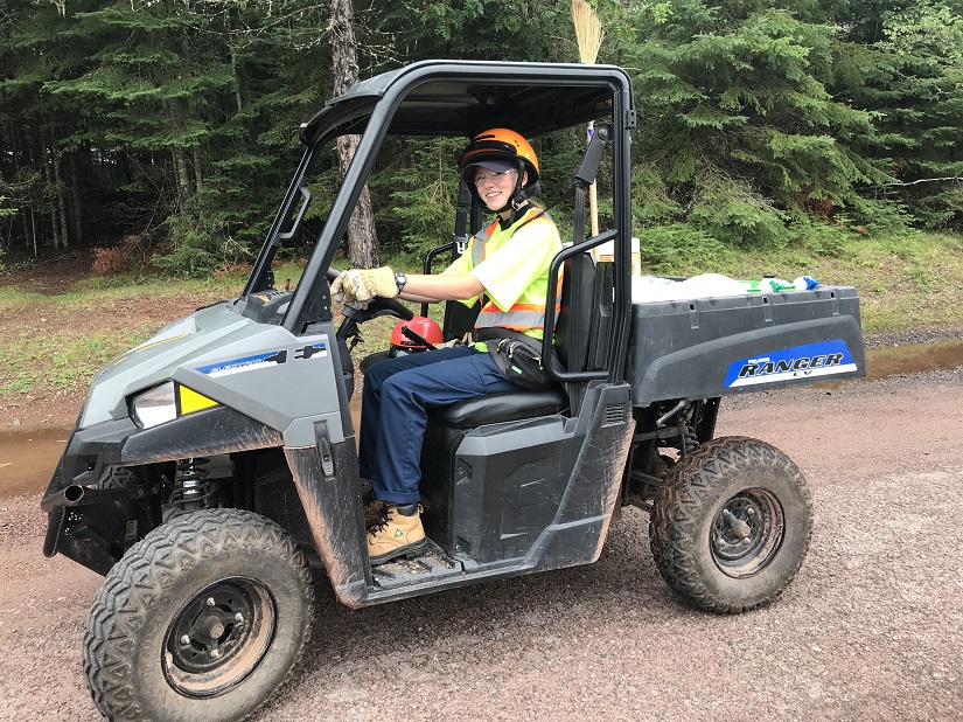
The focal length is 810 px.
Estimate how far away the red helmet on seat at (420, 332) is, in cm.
402.0
